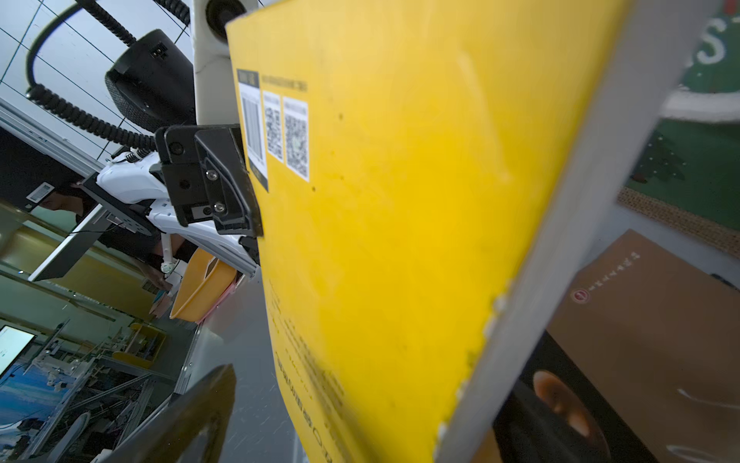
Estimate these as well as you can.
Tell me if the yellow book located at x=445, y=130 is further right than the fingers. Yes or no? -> yes
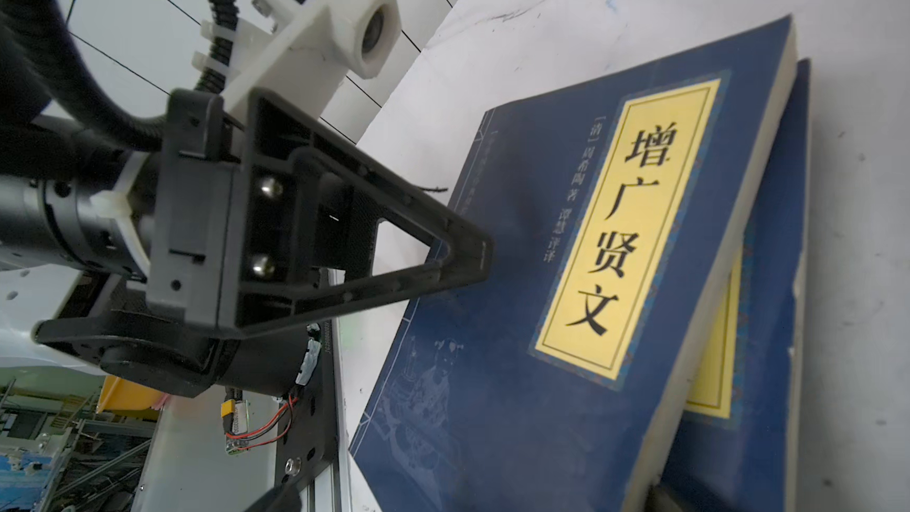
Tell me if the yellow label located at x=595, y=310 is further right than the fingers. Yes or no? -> yes
